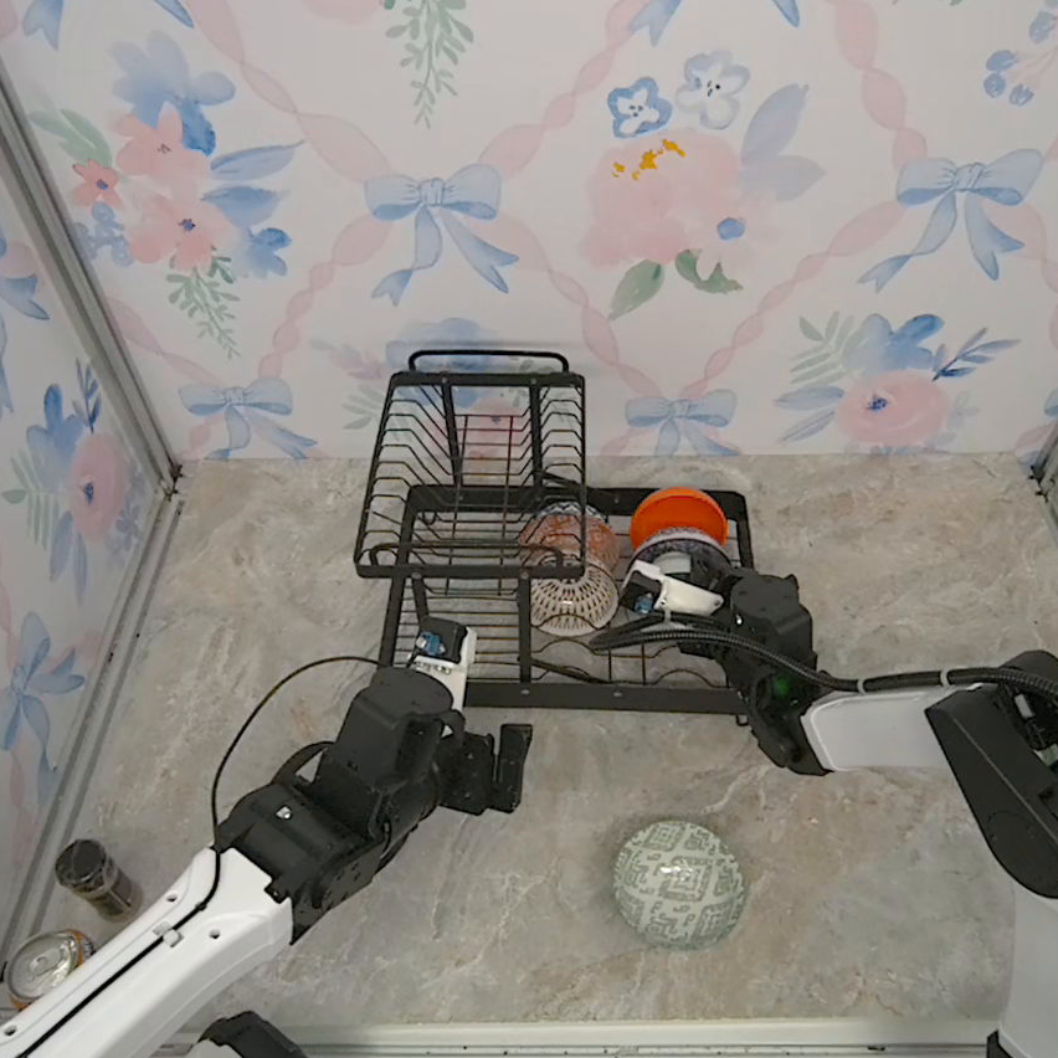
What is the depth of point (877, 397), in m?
1.188
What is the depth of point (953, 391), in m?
1.180
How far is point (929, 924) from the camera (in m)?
0.863
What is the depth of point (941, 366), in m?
1.153
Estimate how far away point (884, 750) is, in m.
0.671
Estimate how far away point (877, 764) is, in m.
0.683
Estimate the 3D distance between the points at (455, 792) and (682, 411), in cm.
66.7
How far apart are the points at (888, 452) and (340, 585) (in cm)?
74.8
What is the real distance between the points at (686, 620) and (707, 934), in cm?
28.5
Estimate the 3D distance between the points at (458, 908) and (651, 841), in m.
0.191
